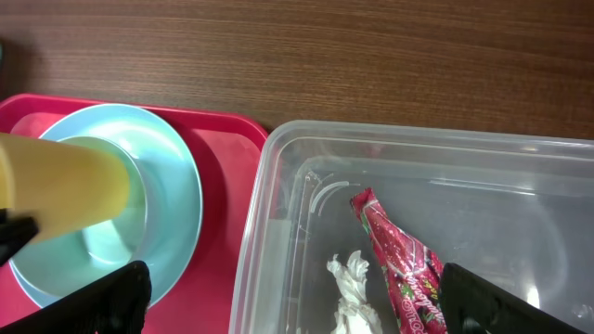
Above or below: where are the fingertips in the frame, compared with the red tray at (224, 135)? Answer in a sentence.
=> The fingertips appear below the red tray at (224, 135) in the frame.
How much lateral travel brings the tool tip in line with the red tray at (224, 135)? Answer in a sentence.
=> It comes to 6.3 centimeters left.
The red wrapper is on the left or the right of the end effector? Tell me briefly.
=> Confirmed: right.
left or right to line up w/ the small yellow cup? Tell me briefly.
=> From what I can see, left.
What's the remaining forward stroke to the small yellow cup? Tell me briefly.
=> 8.8 centimeters along the approach axis.
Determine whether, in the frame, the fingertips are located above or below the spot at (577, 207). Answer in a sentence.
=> In the frame, the fingertips are below the spot at (577, 207).
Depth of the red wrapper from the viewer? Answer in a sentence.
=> That's 21.3 centimeters.
